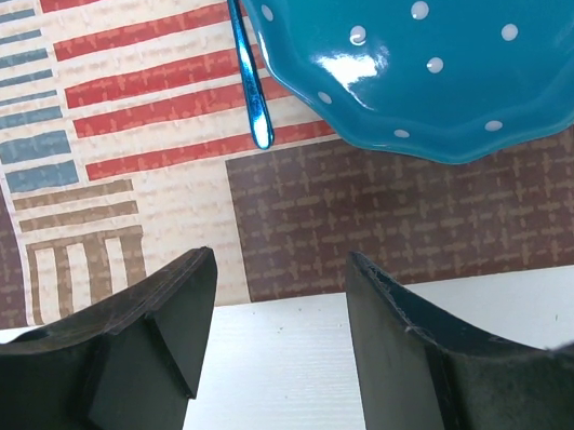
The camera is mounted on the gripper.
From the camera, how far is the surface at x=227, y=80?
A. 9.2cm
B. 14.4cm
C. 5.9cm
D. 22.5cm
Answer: D
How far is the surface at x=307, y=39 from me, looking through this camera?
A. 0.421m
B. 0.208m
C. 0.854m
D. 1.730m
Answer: B
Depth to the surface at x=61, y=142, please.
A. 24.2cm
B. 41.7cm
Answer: A
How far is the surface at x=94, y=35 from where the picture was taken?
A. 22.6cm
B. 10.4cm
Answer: A
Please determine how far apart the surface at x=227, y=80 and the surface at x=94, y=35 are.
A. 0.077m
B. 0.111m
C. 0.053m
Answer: A
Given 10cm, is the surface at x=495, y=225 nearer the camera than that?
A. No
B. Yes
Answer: A
